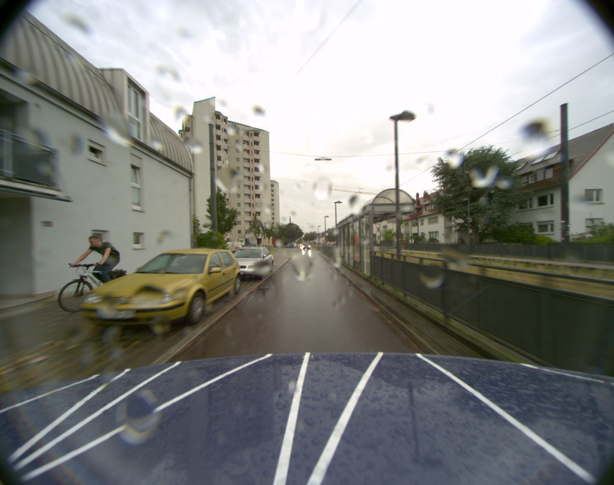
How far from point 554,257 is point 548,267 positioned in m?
3.20

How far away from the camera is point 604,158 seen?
20332 mm

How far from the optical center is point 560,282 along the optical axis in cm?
758

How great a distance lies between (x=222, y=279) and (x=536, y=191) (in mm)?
32612

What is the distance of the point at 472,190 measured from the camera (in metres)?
28.4

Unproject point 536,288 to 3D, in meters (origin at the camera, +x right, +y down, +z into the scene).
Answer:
(7.26, 1.40, 6.86)

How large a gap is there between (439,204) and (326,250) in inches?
665

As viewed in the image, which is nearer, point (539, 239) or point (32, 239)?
point (32, 239)

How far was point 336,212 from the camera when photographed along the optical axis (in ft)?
57.0

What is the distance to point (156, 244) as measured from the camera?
9946mm

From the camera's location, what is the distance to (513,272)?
33.2ft

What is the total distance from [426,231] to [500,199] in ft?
71.3

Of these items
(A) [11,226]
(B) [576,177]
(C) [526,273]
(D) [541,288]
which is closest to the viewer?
(A) [11,226]

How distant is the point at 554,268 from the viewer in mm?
9319

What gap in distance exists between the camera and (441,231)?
3950 centimetres

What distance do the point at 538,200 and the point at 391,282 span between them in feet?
95.8

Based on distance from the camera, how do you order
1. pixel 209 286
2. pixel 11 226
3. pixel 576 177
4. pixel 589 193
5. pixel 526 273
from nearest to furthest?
pixel 209 286 → pixel 11 226 → pixel 526 273 → pixel 576 177 → pixel 589 193

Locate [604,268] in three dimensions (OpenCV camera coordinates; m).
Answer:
(11.96, 0.96, 8.70)

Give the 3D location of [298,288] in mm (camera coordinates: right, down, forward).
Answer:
(-361, 1615, 8091)

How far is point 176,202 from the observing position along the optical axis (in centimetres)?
1154

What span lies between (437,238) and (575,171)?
2100cm

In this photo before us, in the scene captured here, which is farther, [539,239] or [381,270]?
[539,239]

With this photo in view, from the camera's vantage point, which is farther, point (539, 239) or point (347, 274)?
point (539, 239)
